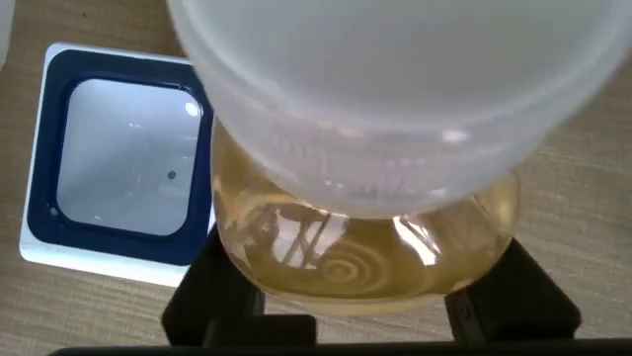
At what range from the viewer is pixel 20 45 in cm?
20.8

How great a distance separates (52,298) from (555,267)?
0.279 meters

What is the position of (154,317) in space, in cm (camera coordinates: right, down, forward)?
(-8.9, 7.9, 17.8)

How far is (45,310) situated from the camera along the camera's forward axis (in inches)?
7.01

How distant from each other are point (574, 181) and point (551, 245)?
3.9 cm

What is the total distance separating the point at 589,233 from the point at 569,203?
0.019m

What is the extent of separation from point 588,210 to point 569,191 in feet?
0.046

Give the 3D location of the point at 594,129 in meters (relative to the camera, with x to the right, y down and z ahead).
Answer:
(0.162, -0.027, 0.184)

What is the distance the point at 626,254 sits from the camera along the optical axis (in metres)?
0.173

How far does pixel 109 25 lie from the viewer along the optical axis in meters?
0.206

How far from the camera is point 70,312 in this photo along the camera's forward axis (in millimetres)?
177

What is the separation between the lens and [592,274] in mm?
172

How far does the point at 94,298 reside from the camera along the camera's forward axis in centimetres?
17.8

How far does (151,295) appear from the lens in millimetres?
177
